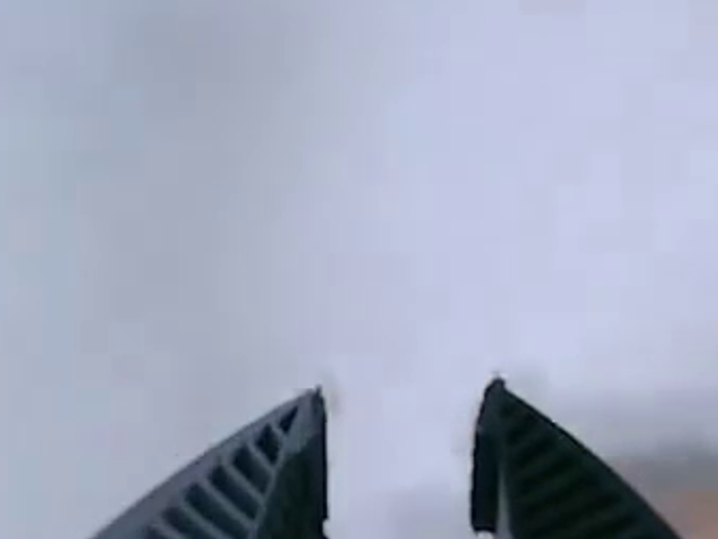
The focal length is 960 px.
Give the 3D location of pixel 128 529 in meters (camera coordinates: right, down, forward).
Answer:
(-0.024, 0.027, 0.102)

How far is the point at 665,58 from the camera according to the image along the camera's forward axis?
37.2 centimetres

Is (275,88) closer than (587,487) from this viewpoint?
No

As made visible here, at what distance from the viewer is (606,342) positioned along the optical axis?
336 mm

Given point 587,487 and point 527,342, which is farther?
point 527,342

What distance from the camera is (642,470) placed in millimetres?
320

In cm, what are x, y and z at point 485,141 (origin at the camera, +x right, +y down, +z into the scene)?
(4.8, -4.9, 36.4)

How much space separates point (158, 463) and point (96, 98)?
0.475 feet

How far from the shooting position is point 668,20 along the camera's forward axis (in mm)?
378

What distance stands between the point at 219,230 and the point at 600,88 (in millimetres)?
156

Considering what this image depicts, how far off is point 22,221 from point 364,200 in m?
0.127

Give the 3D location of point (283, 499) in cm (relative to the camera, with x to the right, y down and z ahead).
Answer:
(-0.9, 2.7, 11.3)

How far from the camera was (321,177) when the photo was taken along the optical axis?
0.361 m

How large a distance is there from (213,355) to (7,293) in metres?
0.079

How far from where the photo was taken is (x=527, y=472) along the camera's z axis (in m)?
0.113

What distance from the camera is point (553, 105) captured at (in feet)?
1.206

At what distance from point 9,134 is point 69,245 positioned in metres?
0.053

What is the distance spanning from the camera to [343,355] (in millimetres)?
338

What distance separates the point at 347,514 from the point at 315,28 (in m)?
0.189

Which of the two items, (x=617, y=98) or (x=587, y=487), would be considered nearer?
(x=587, y=487)

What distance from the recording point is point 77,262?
354 millimetres
